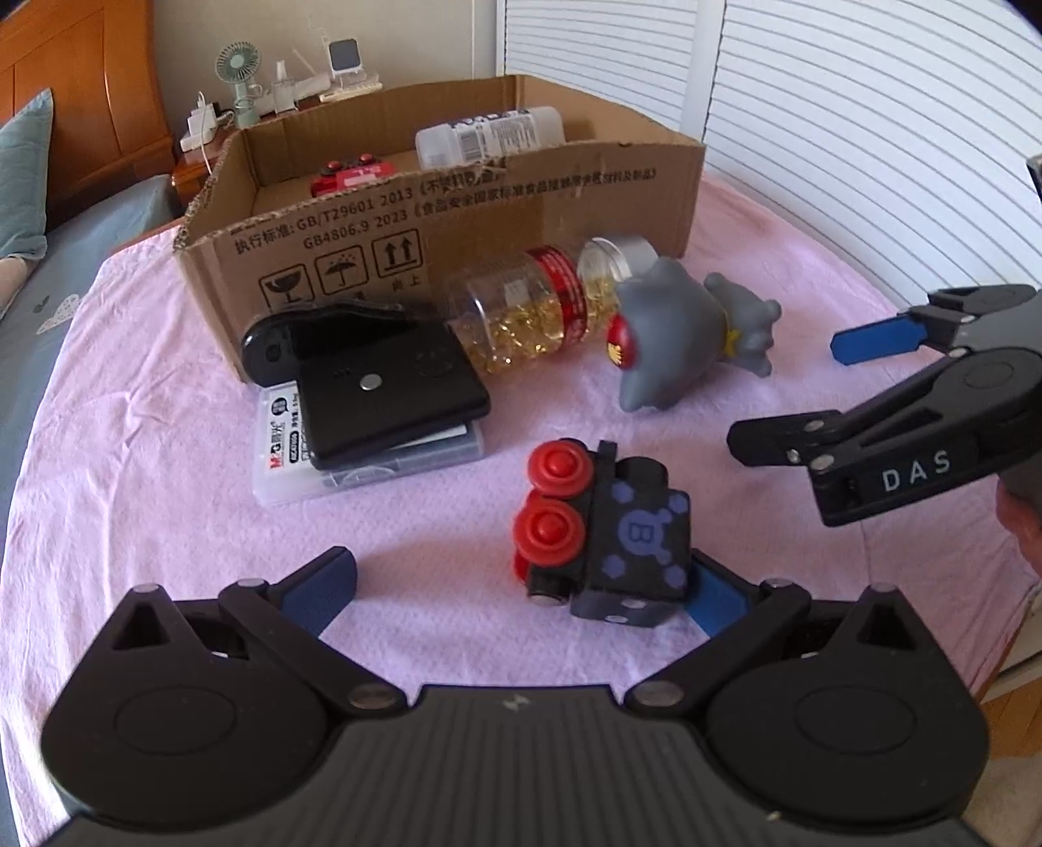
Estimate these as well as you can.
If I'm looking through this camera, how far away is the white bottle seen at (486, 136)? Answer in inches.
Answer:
10.0 in
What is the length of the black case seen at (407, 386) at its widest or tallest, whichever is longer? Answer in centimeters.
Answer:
6.6 cm
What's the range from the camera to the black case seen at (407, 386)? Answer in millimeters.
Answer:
173 mm
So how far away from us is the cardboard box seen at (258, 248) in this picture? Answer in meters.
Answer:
0.156 m
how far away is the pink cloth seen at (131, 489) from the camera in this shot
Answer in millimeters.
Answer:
165 mm
